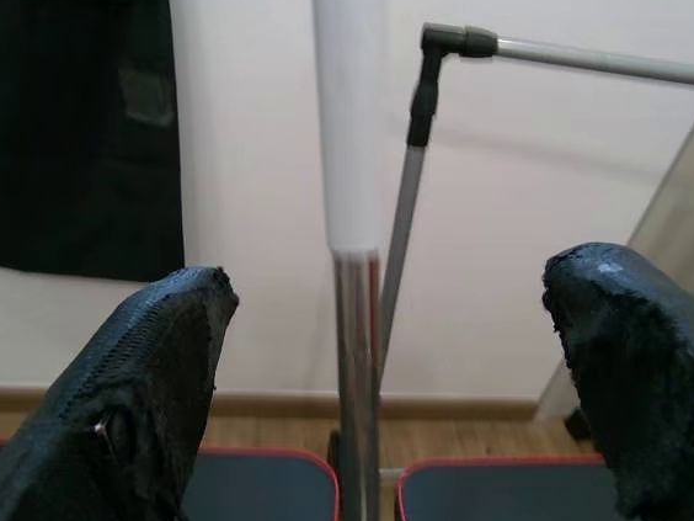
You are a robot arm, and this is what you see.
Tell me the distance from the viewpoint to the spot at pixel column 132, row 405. It's about 2.6 inches away.
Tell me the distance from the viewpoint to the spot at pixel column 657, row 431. It's about 2.8 inches away.
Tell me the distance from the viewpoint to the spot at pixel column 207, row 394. It's about 3.3 inches away.
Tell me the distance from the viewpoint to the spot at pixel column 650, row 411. It's about 2.8 inches away.
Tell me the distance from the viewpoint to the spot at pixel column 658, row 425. It's about 2.8 inches away.
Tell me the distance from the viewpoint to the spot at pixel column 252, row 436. It's about 38.5 inches away.
